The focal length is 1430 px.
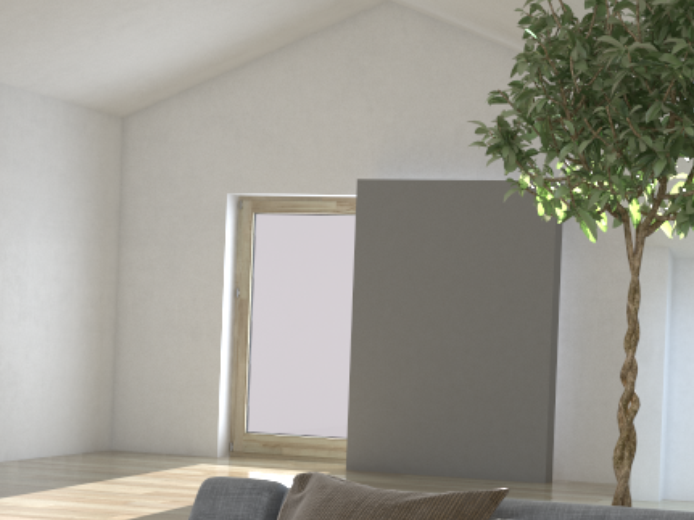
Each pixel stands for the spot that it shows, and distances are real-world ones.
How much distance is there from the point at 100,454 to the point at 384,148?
334 centimetres

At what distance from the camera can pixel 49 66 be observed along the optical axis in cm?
1099

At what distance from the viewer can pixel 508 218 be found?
10663mm

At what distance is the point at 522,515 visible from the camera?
3.14m

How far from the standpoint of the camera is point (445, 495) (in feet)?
10.1

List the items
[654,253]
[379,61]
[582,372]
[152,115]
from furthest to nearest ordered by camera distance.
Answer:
[152,115], [379,61], [582,372], [654,253]

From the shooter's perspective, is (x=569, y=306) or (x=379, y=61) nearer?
(x=569, y=306)

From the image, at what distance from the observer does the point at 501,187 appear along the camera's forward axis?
10698 millimetres

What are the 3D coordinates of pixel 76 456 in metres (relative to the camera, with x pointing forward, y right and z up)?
(11.64, -2.10, -1.56)

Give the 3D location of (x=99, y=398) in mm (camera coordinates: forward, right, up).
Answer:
(12150, -2004, -1148)

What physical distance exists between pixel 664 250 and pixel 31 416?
5.04 metres

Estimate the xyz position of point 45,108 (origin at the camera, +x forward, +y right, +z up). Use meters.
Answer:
(11.52, -2.25, 1.13)

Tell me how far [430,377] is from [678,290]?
217 centimetres

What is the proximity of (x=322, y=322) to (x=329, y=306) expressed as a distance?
143mm

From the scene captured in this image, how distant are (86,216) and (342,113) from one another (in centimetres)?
222

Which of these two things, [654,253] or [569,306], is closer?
[654,253]

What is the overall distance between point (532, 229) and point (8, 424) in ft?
13.6

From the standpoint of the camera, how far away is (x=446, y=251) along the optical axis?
10.8 meters

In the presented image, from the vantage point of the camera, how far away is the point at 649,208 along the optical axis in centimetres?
367

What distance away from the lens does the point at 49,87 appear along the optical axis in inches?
448

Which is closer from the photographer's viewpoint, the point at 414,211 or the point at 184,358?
the point at 414,211

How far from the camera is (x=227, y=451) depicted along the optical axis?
12060 millimetres

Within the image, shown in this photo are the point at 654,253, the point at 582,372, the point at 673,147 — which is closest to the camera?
the point at 673,147
